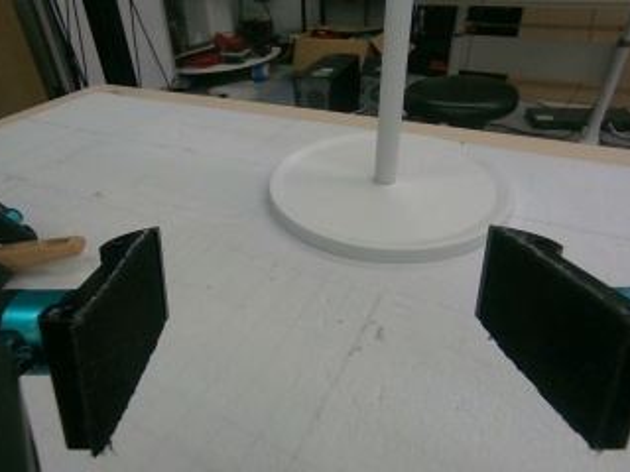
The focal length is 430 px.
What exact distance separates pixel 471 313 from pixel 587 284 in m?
0.207

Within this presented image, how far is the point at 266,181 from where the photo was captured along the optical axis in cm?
41.4

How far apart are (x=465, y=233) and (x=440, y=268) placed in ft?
0.123

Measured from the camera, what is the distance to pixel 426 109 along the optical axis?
1203 millimetres

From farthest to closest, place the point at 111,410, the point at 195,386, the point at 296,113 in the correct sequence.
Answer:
the point at 296,113 > the point at 195,386 > the point at 111,410

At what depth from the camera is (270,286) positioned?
29.3 cm

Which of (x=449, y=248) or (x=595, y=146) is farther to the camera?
(x=595, y=146)

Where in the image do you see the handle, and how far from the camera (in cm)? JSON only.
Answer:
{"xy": [42, 252], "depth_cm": 29.0}

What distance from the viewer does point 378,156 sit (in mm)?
373

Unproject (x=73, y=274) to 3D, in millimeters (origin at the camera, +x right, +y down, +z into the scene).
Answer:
(-180, 29, 304)

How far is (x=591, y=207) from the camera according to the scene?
366 mm

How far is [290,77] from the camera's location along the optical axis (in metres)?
3.089

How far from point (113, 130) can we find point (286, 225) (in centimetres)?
33.9

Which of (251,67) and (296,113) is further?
(251,67)

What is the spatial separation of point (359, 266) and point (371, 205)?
6.6 centimetres

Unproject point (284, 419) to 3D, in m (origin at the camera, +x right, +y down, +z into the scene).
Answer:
(-0.016, 0.092, 0.213)

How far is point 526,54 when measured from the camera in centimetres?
181.2

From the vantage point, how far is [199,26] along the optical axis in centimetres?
311.0
